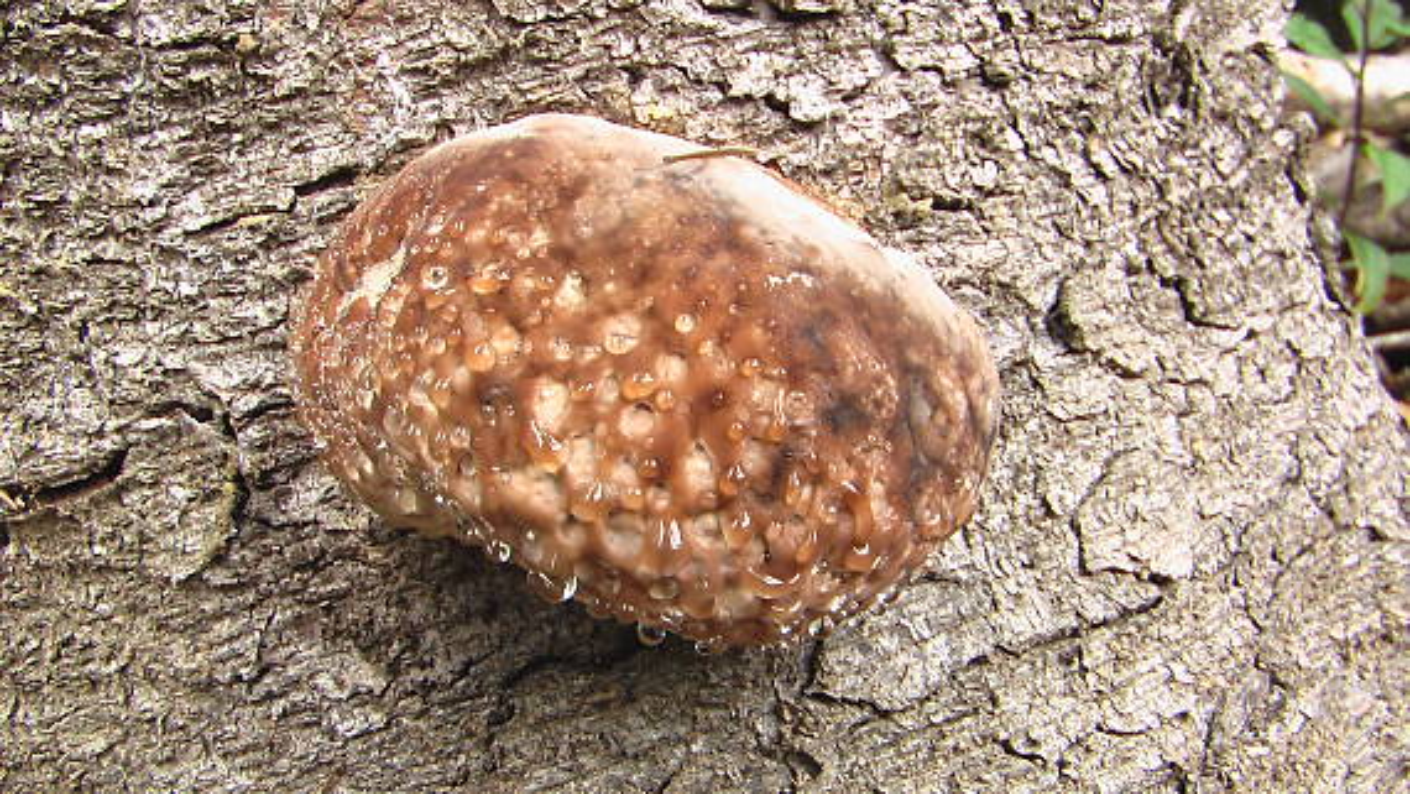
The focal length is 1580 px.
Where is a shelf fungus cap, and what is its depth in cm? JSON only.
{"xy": [644, 379], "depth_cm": 22.1}
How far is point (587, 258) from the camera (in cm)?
22.8
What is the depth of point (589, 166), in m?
0.240
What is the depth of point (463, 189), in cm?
23.9
